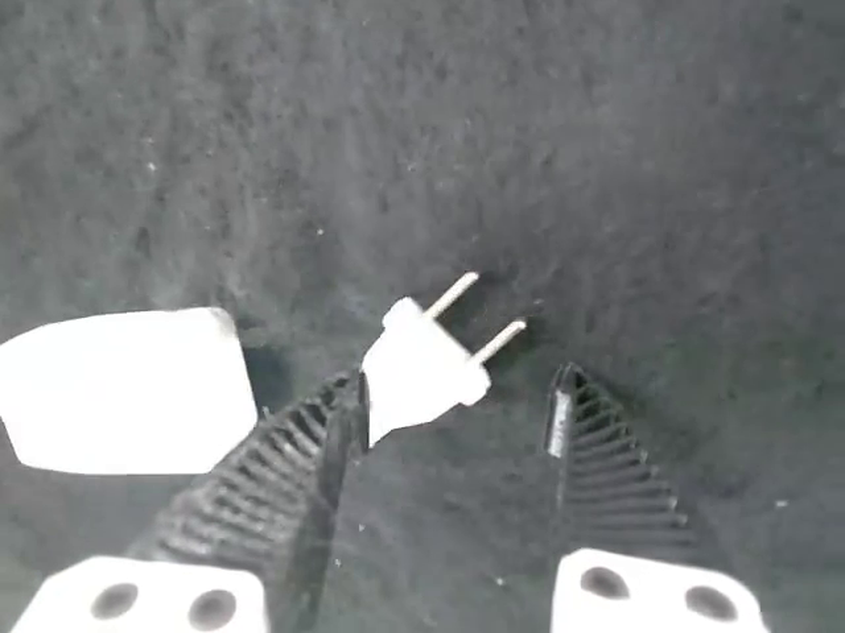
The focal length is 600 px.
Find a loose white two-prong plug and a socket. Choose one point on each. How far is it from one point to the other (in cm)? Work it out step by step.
Loose white two-prong plug: at (429, 363), depth ~ 11.9 cm
Socket: at (126, 388), depth ~ 13.0 cm
Difference across the image ~ 6.5 cm
Depth difference = 13.0 - 11.9 = 1.1 cm
Distance = sqrt(difference across the image**2 + depth difference**2) = sqrt(6.5**2 + 1.1**2) = 6.6 cm
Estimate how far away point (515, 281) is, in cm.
11.9
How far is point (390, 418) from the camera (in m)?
0.123
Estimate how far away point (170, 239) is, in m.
0.128
